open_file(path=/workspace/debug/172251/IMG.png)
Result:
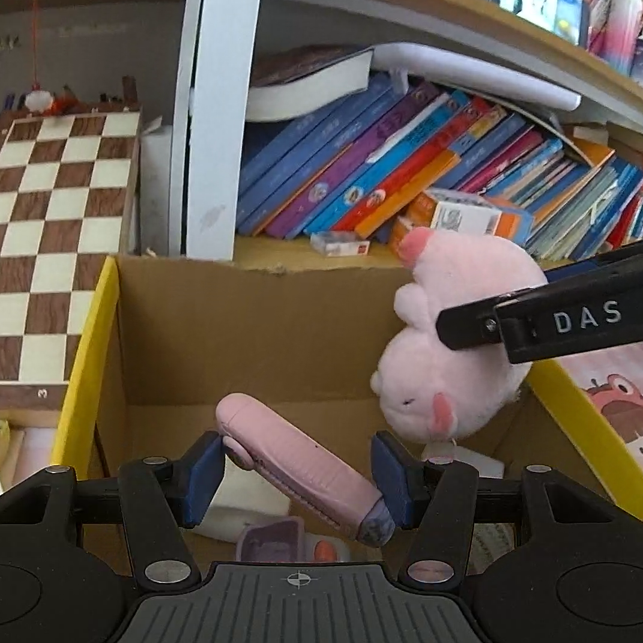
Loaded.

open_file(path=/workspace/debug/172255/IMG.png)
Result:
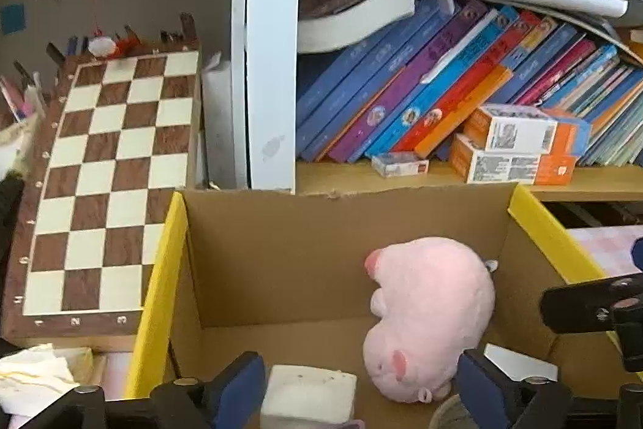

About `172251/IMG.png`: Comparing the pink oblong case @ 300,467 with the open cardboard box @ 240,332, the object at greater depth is the open cardboard box.
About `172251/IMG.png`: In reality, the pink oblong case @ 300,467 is 0.019 metres wide.
